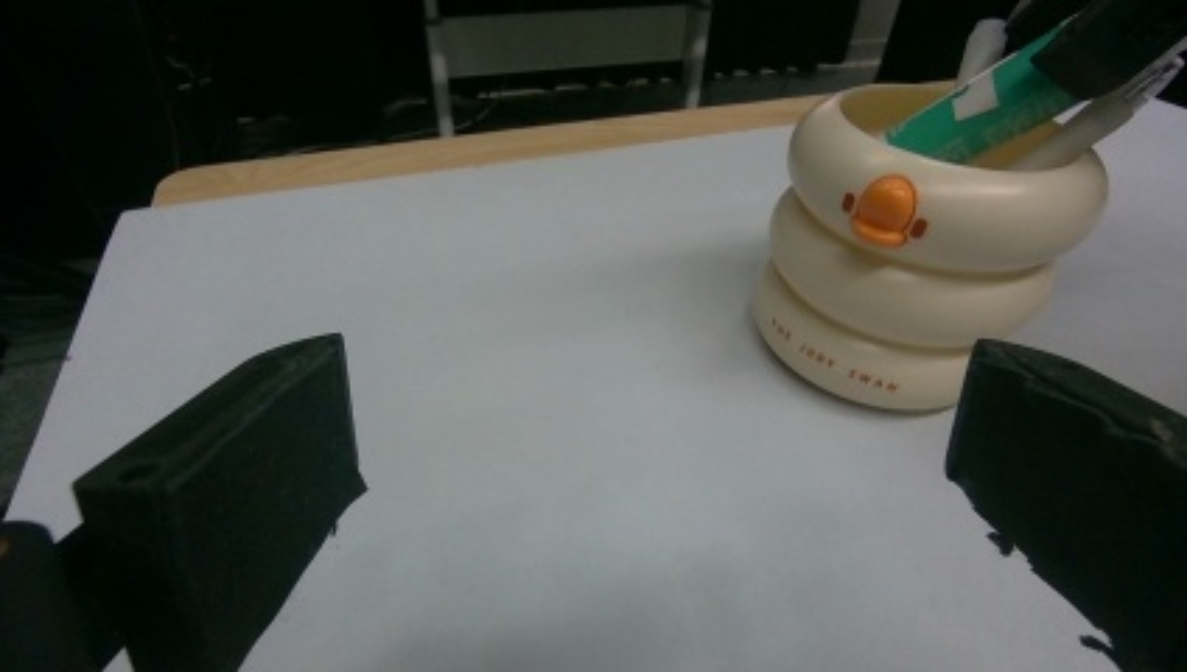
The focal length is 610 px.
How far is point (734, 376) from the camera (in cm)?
25.2
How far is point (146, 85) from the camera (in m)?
1.096
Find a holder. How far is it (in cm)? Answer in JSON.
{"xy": [922, 242], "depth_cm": 18.7}
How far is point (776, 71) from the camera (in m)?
2.415
